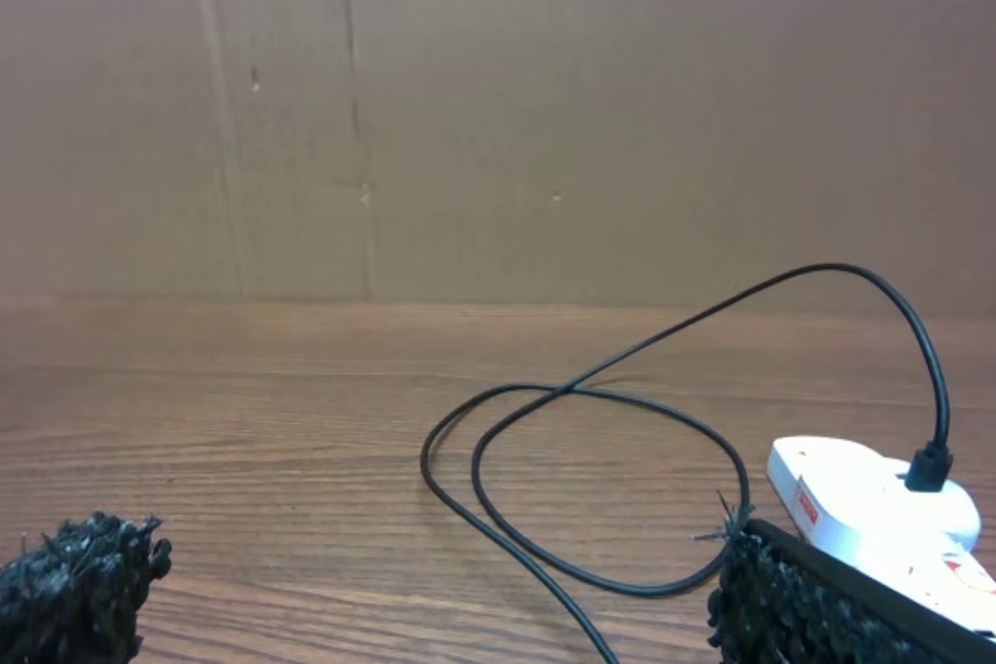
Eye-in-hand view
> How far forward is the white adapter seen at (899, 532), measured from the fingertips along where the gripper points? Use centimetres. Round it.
13
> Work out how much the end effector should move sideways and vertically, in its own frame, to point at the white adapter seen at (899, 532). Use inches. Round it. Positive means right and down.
(8, 5)
